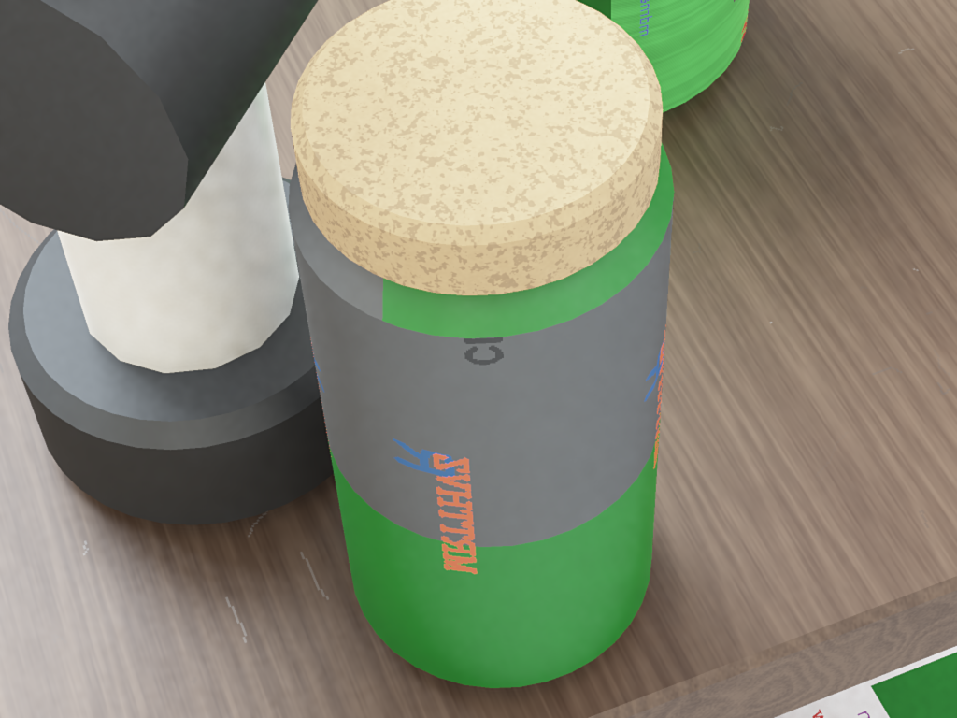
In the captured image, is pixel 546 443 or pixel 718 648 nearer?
pixel 546 443

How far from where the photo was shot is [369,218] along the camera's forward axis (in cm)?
27.3

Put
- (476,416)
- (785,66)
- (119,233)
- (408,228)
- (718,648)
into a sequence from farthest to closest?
(785,66) > (718,648) > (119,233) > (476,416) > (408,228)

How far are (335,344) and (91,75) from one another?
5.7cm

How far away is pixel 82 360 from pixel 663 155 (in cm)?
14.0

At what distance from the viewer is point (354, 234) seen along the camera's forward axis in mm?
278

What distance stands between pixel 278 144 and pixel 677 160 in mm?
98

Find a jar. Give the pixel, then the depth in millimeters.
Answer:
(488, 323), 282 millimeters

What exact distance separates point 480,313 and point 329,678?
0.122 metres

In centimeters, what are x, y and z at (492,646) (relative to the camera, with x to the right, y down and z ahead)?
(0.3, 5.4, 35.5)

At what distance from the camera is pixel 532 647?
1.169ft

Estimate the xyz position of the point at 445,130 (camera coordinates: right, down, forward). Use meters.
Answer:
(-0.005, -0.034, 0.282)

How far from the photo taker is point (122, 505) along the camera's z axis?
39.6 centimetres

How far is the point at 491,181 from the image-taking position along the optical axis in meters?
0.275

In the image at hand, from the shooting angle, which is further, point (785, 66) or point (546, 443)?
point (785, 66)

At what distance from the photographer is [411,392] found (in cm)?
29.7

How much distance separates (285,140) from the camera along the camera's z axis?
0.470m

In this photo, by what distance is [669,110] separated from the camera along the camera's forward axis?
471mm
